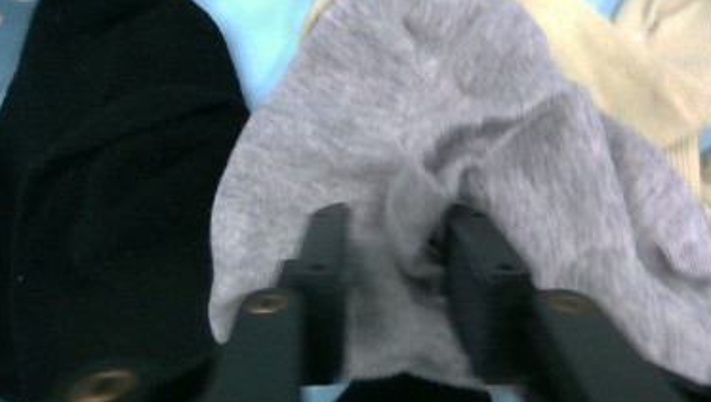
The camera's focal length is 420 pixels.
### How far from the camera would you say the spot at pixel 73,319 is?
Options: 20.3 cm | 12.2 cm
12.2 cm

### The grey sock at 448,136 — depth?
Options: 9.8 cm | 4.5 cm
9.8 cm

### How much distance separates the camera from the black sock at 96,174?
Options: 11.6 cm | 5.9 cm | 1.5 cm | 3.0 cm
11.6 cm

### Could you check if the spot at pixel 704,63 is closer to the camera than 30 cm?
Options: Yes | No
Yes

### Give me the range from the camera to the spot at pixel 427,48.
Options: 11.0 cm | 5.0 cm
11.0 cm

### Work out how far the spot at pixel 479,46 is from the camera's viewpoint.
Options: 91.6 cm | 44.4 cm | 21.5 cm | 10.4 cm
10.4 cm

